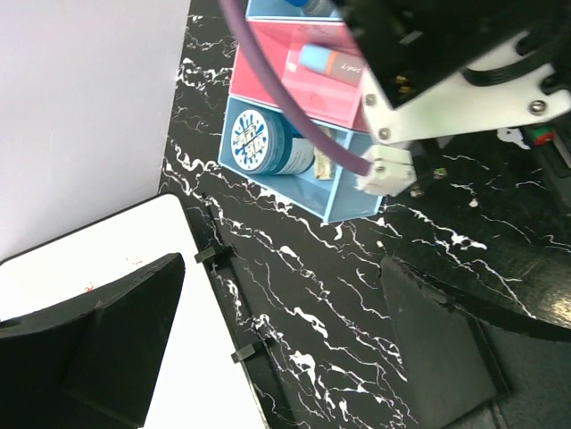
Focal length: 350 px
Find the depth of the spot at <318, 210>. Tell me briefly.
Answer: The spot at <318, 210> sits about 300 mm away.
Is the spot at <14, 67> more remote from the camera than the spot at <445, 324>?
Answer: yes
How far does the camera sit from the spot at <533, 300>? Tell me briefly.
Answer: About 247 mm from the camera.
